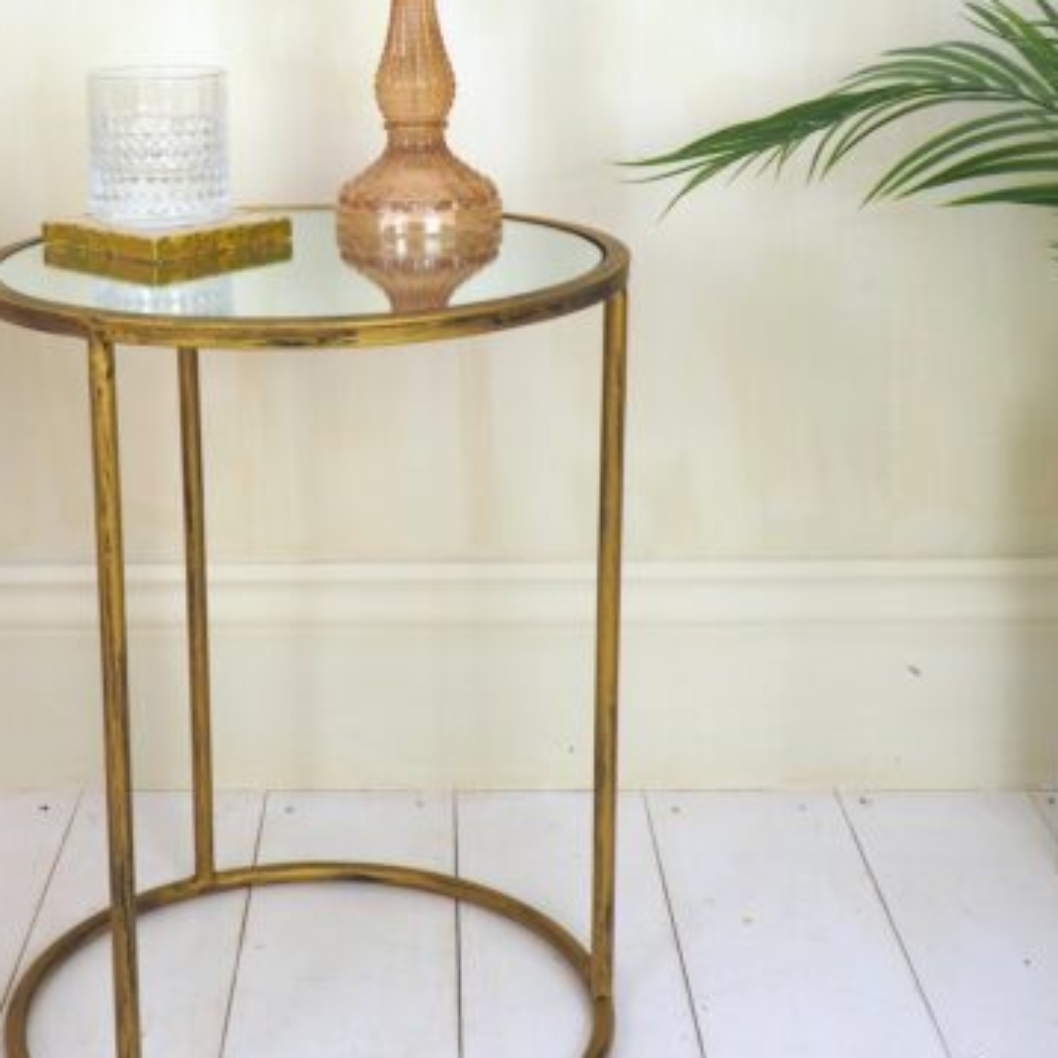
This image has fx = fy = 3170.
Camera distance of the gold metal rim @ <302, 323>? Tell me briefly. Answer: The gold metal rim @ <302, 323> sits about 5.8 feet away.
Camera distance of the glass tumbler @ <158, 146>? Tell me briefly. Answer: The glass tumbler @ <158, 146> sits about 6.5 feet away.
Camera distance of the table leg @ <116, 731>? Tell me briefly. Answer: The table leg @ <116, 731> sits about 6.2 feet away.
Camera distance of the spot at <524, 403>? Tell me briefly. Answer: The spot at <524, 403> sits about 7.8 feet away.
Camera distance of the spot at <663, 48>? Tell me briefly. Answer: The spot at <663, 48> sits about 7.6 feet away.
Camera distance of the spot at <164, 843>? Tell me briefly. Answer: The spot at <164, 843> sits about 7.7 feet away.
